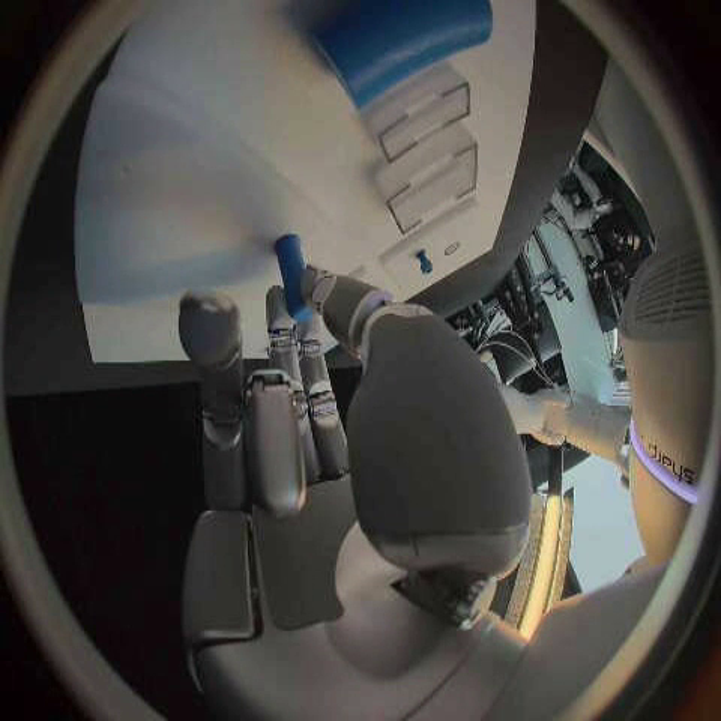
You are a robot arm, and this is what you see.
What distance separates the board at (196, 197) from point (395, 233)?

The distance is about 158 millimetres.

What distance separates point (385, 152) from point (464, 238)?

The distance is about 179 millimetres.

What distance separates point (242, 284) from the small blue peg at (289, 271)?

The distance is about 61 millimetres.

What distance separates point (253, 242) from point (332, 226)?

The distance is about 58 millimetres.

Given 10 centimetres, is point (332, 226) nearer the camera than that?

No.

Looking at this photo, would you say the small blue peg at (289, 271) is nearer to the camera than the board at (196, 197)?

No.

